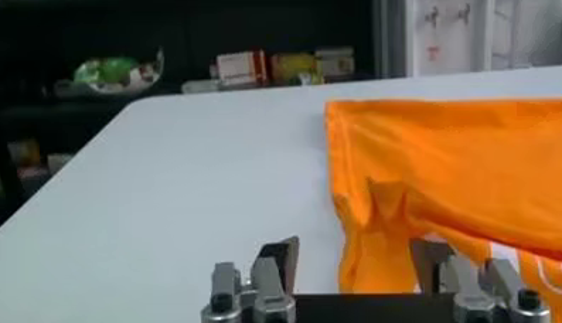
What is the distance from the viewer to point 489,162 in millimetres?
374

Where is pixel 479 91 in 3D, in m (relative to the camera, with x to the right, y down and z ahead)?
(0.234, -0.083, 0.522)

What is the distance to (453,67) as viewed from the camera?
5.014ft

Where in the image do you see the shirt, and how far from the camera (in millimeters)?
(561, 179), 336 millimeters

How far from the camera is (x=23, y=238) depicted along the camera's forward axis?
0.370 metres

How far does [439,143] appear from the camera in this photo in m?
0.414

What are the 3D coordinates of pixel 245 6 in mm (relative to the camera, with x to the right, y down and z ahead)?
(-132, -594, 1784)

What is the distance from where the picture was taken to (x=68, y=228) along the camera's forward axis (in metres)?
0.374

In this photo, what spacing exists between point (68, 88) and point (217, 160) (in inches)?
59.36

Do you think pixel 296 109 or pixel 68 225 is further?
pixel 296 109

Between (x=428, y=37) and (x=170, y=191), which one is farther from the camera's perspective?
(x=428, y=37)

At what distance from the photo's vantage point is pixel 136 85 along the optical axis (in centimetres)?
169.8

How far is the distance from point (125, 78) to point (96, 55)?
1.090 feet

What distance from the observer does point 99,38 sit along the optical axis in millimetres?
1885

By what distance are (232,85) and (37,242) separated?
1.465 metres

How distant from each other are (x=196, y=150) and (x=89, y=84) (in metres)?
1.385

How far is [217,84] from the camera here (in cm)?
175.5

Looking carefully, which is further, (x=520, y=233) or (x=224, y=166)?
(x=224, y=166)
